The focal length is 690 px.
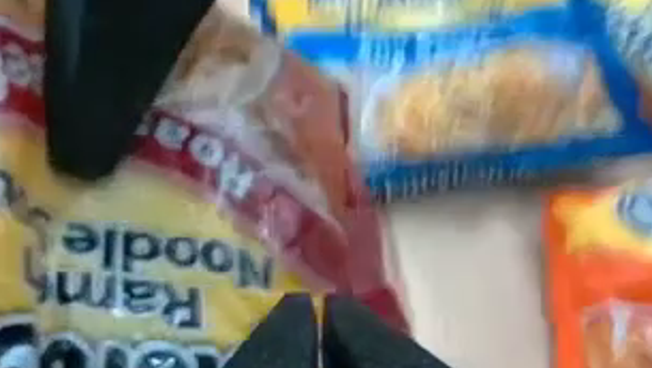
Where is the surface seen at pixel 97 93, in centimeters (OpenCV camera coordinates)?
(-3.6, -1.4, 10.7)

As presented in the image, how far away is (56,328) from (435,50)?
21.4 centimetres

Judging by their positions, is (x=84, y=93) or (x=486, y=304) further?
(x=486, y=304)

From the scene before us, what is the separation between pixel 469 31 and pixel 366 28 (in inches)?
1.63

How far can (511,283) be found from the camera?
0.257 metres

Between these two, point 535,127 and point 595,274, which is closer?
point 595,274

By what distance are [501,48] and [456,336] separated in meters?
0.117

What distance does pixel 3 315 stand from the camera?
9.6 centimetres

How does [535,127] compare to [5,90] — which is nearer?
[5,90]

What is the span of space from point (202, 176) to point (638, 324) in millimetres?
160

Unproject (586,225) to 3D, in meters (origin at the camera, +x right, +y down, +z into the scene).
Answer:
(0.087, 0.014, 0.242)

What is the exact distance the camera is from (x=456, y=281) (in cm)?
25.6

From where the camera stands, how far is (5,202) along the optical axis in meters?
0.100

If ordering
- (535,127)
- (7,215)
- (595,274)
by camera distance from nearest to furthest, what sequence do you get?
(7,215) < (595,274) < (535,127)

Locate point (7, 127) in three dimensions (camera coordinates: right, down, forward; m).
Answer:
(-0.049, -0.009, 0.103)

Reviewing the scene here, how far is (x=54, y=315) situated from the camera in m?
0.102

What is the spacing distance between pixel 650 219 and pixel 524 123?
0.056 meters

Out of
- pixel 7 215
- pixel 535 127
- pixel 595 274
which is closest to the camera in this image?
pixel 7 215

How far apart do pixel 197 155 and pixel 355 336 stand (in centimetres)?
4.8

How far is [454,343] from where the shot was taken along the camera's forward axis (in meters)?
0.241

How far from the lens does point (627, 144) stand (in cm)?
27.1

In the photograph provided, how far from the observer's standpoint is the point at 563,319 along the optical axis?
0.234 meters

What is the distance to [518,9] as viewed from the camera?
306 mm
